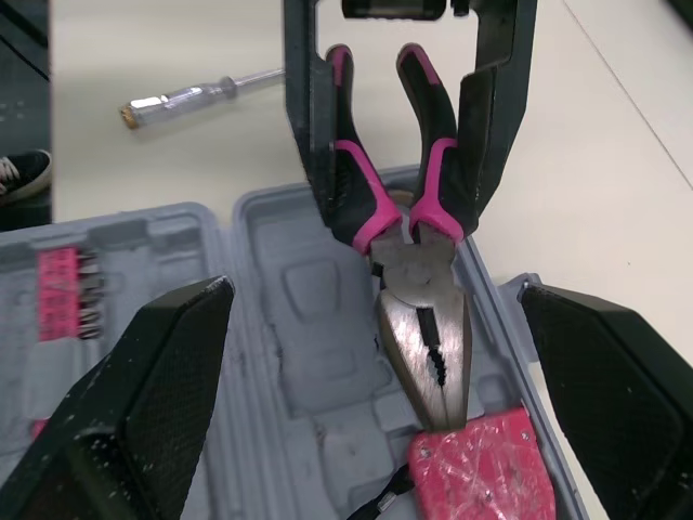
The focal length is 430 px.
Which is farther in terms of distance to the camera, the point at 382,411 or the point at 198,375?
the point at 382,411

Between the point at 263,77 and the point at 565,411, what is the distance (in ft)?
0.893

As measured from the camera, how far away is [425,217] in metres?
0.129

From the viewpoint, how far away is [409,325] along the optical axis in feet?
0.373

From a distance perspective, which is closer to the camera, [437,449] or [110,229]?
[437,449]

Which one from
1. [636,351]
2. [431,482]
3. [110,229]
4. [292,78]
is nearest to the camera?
[636,351]

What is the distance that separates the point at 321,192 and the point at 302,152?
0.013 m

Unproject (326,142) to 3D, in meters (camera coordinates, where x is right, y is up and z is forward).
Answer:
(-0.005, 0.036, 0.124)

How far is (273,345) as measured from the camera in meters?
0.196

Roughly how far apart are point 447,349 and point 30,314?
0.653ft

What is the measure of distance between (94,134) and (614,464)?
0.983 feet

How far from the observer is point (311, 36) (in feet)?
0.385

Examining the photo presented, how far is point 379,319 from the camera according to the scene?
11.6 cm

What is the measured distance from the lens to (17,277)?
20.8cm

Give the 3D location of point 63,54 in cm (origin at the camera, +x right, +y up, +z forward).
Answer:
(-19.1, 14.2, 28.4)

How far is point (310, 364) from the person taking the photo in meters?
0.206

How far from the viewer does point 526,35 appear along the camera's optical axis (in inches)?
4.70

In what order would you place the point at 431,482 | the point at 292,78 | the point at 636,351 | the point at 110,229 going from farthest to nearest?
the point at 110,229 > the point at 431,482 > the point at 292,78 > the point at 636,351

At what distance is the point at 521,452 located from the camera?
0.180 metres

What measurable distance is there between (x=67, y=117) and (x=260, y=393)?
8.59 inches

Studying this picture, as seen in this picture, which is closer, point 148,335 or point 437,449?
point 148,335

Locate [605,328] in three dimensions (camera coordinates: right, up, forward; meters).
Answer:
(0.044, -0.011, 0.070)
